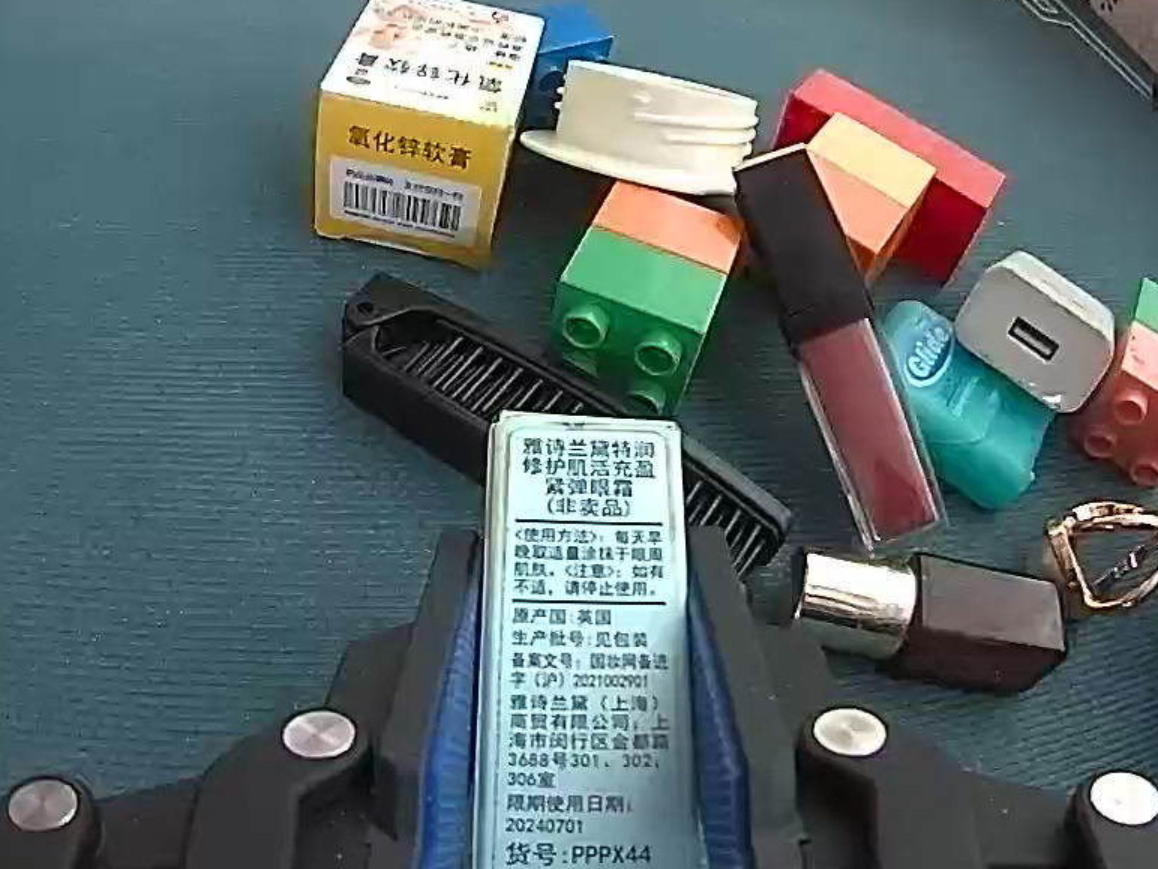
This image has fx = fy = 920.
To wedge a folded napkin into the gap between the green-orange block at (632, 312) and the lip gloss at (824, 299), which side of the green-orange block at (632, 312) should it go against, from the camera's view: right or left?
Answer: right
For someone behind the camera facing the same way, is the lip gloss on their right-hand side?
Answer: yes
If someone viewed this photo upside down, would the green-orange block at (632, 312) look lower than the small brown bottle at (932, 617) to them?
Answer: yes
